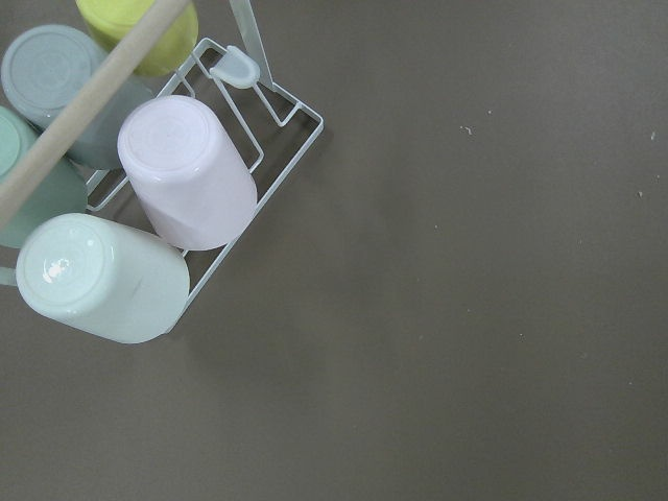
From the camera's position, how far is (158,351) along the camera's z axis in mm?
406

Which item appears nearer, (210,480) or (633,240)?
(210,480)

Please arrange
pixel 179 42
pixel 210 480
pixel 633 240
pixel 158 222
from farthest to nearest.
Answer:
1. pixel 633 240
2. pixel 210 480
3. pixel 179 42
4. pixel 158 222

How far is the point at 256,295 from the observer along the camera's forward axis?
16.25 inches

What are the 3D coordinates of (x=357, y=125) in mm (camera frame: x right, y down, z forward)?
(20, -114, 432)

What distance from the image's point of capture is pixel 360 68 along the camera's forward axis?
43.9 cm

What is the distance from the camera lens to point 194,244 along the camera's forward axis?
320mm

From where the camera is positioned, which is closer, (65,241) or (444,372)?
(65,241)

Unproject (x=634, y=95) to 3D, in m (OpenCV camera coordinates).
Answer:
(0.272, -0.143, 0.439)

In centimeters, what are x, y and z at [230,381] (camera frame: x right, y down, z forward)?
(-8.7, 10.7, 40.4)

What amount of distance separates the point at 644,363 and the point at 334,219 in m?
0.289

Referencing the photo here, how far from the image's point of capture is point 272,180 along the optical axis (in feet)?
1.393

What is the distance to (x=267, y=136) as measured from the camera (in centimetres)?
42.9

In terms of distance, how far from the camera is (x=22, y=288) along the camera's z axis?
25.2 cm

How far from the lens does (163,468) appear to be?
0.394 m

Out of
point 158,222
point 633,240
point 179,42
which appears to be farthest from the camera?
point 633,240

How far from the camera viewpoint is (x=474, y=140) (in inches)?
17.01

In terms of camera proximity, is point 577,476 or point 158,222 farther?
point 577,476

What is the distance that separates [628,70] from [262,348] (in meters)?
0.413

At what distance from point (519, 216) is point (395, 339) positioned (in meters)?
0.153

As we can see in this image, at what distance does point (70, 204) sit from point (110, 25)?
0.389ft

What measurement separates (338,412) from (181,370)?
0.445 ft

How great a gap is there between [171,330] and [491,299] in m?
0.272
